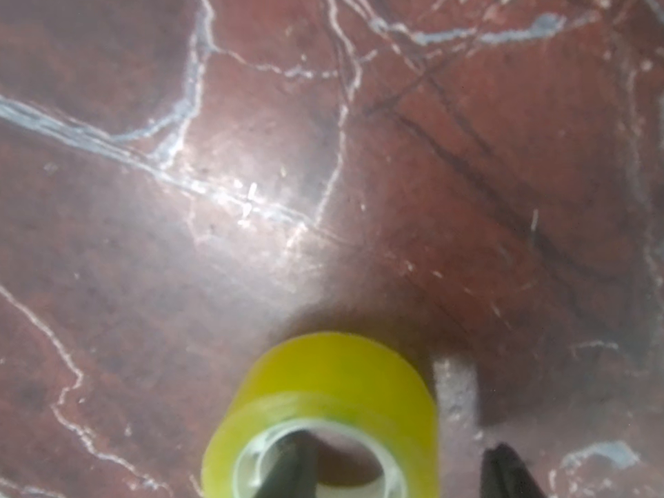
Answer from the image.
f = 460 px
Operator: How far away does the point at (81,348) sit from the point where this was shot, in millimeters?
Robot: 120mm
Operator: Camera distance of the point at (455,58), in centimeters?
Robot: 7.8cm
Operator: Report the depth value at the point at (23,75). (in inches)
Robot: 3.8in
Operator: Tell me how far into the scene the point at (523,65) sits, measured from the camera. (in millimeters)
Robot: 76mm
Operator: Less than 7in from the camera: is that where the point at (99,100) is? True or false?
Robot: true
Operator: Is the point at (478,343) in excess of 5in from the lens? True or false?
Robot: false
